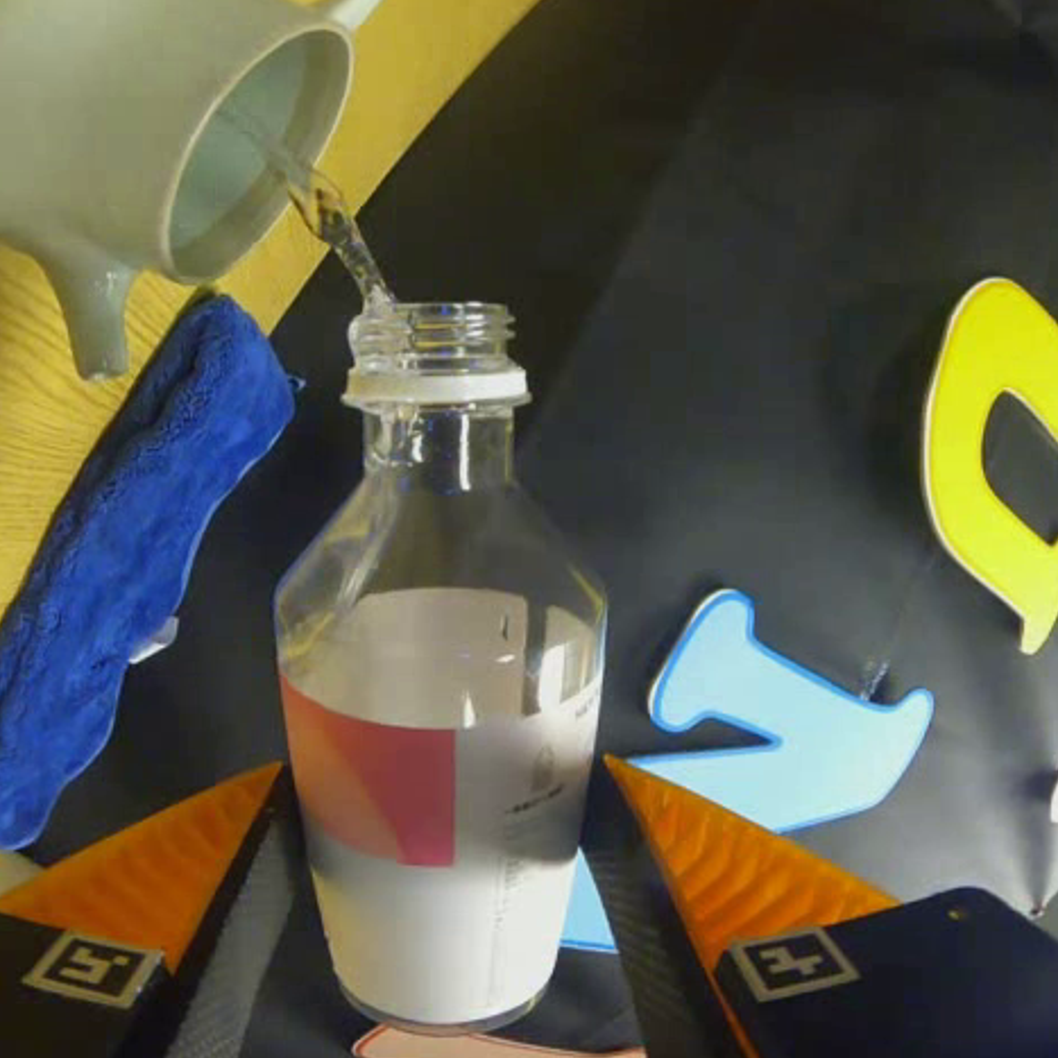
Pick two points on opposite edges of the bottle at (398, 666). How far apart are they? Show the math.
Real span ≈ 5.1 cm
Edges: (279, 666), (601, 666)
Span in the image = 601 - 279 = 322 px
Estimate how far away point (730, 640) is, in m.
0.459
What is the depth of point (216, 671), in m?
0.437
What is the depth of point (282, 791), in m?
0.124
